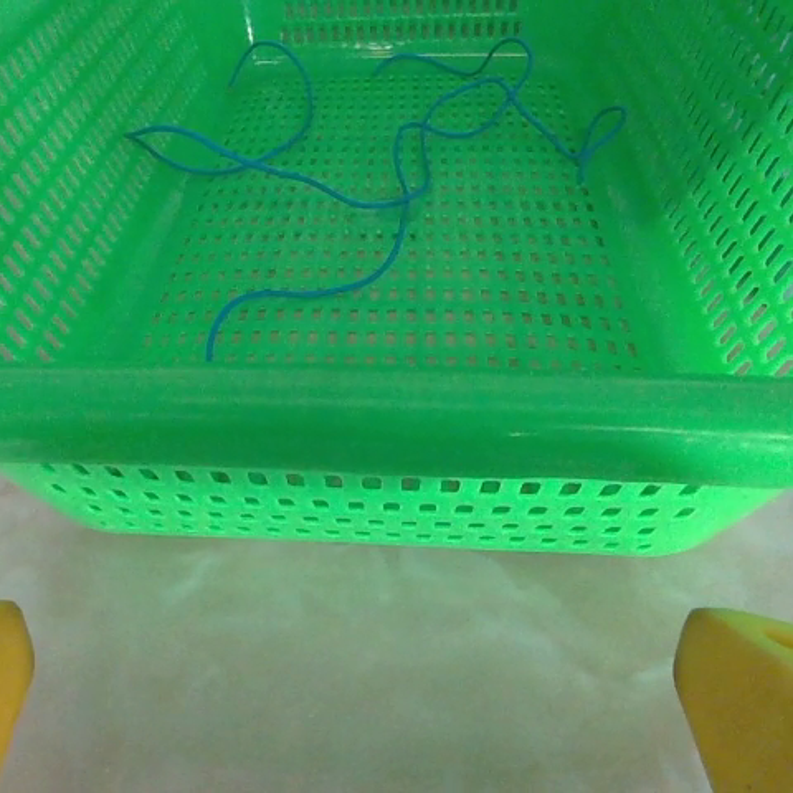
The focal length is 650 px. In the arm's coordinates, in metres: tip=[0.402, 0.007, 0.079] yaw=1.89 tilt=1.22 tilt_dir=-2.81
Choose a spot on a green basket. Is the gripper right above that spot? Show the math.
Green basket: pixel (557, 380)
Going straight down, the gripper lands at: (357, 766)
Error right in the picture ≈ 0.027 m
Error up in the picture ≈ 0.020 m
Picture right, in the arm's axes = (cos(yaw), sin(yaw)) = (cos(1.89), sin(1.89)) = (-0.314, 0.949)
Picture up, in the arm's axes = (-sin(yaw), cos(yaw)) = (-0.949, -0.314)
Move = error right · picture right + error up · picture up = 0.027 · (-0.314, 0.949) + 0.020 · (-0.949, -0.314) = (-0.027, 0.019) m
Goal = tip + move = (0.402, 0.007) + (-0.027, 0.019) = (0.375, 0.026) m
Distance to move = √((-0.027)² + 0.019²) = 0.033 m
Lined up (within 0.02 m)? 0.033 ≥ 0.02, so no
